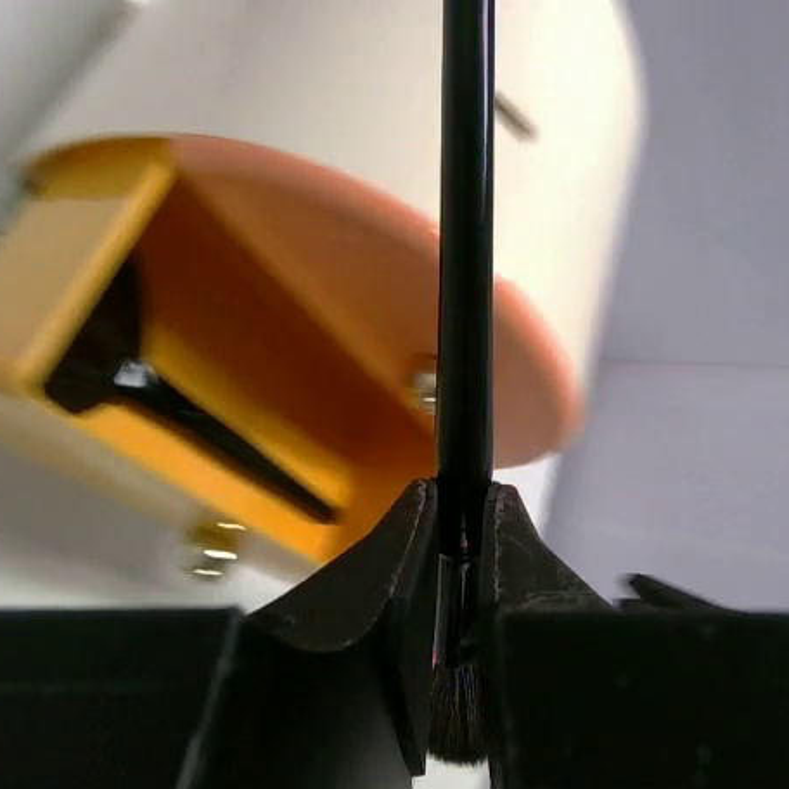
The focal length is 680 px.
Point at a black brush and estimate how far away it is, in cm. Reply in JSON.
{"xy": [464, 379], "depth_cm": 13.1}
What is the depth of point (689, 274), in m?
0.731
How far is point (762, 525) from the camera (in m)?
0.816
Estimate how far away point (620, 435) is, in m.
0.936
